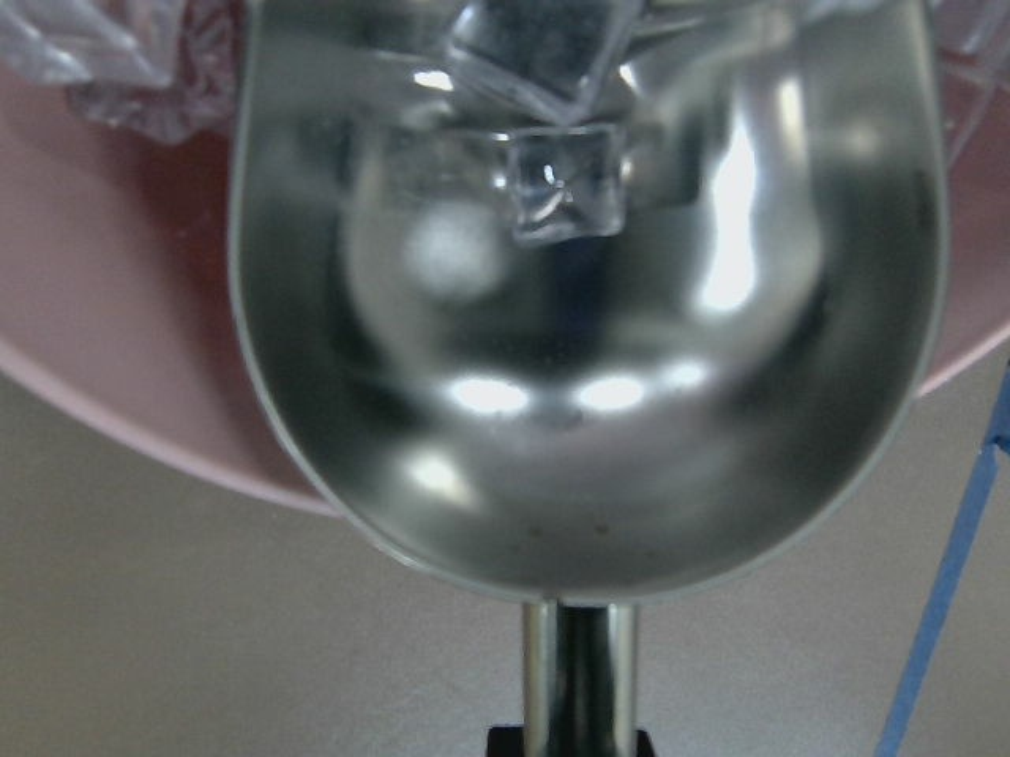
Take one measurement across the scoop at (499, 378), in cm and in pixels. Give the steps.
True size ≈ 9.5 cm
Opposite edges: (256, 378), (916, 378)
Size in the image = 916 - 256 = 660 px
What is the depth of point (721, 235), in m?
0.12
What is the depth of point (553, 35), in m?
0.11
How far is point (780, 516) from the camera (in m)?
0.11
